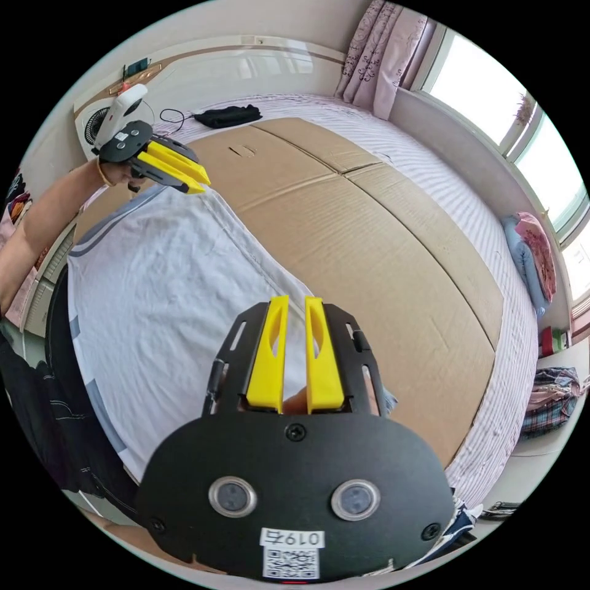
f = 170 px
The distance between the lens and the spot at pixel <258, 294> is twenty-nine centimetres.
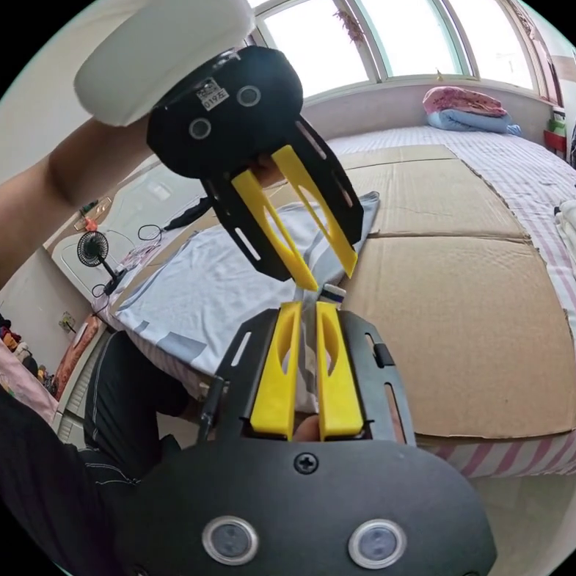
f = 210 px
The distance between the lens and the spot at pixel <165, 230> is one hundred ninety-nine centimetres.
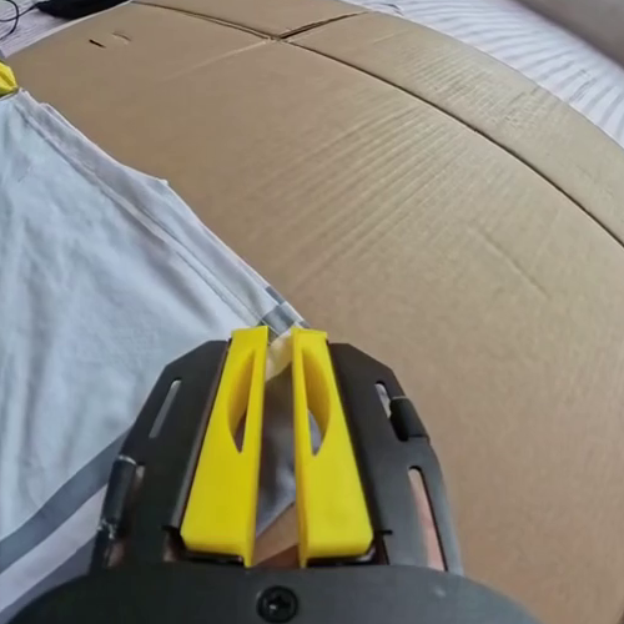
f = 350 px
The distance between the lens and the spot at pixel <443, 137> is fifty-two centimetres.
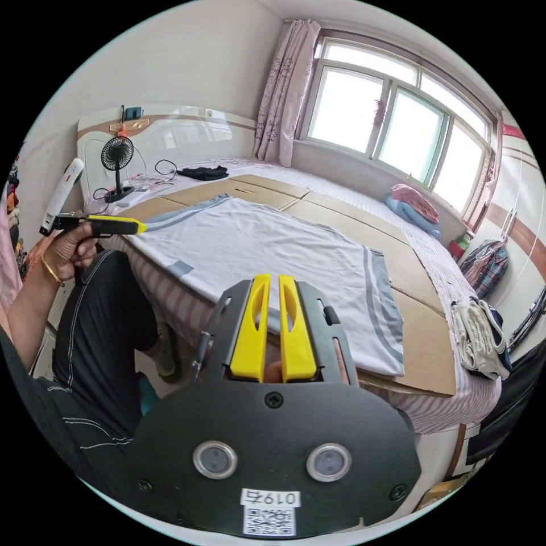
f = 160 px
The distance between the lens and the spot at pixel <351, 323> is forty-two centimetres.
